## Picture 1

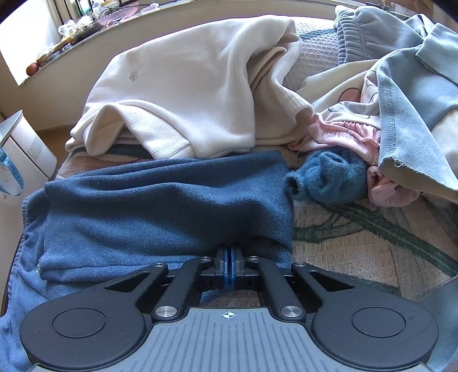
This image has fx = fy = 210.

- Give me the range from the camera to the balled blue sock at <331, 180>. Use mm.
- roughly 128 mm
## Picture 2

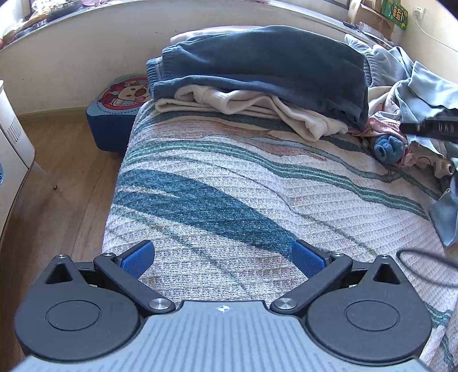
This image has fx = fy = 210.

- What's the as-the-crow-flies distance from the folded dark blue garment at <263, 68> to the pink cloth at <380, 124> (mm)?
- roughly 199 mm
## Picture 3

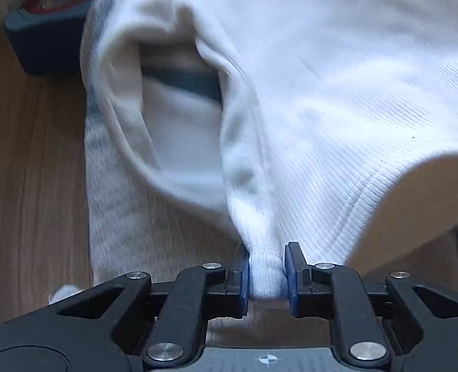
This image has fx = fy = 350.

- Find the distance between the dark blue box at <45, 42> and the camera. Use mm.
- roughly 584 mm
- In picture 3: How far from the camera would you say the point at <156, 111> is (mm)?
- roughly 257 mm
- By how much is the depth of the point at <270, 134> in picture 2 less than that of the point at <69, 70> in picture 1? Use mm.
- 370 mm
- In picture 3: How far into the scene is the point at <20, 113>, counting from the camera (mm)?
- roughly 727 mm
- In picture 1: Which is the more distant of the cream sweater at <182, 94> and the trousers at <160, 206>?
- the cream sweater
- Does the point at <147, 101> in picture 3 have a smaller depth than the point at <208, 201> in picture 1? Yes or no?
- no
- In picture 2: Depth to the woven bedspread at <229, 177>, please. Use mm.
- roughly 195 mm
